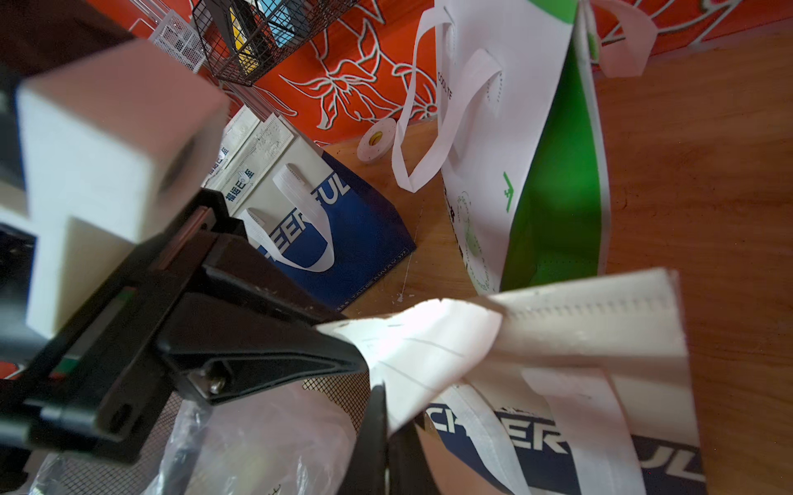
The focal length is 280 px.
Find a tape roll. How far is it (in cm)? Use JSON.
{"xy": [376, 143], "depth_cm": 67.7}
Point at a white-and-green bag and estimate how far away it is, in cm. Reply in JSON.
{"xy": [516, 150], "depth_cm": 15.9}
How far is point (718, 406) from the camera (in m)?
0.208
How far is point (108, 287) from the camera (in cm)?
10.1
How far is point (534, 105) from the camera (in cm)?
13.3
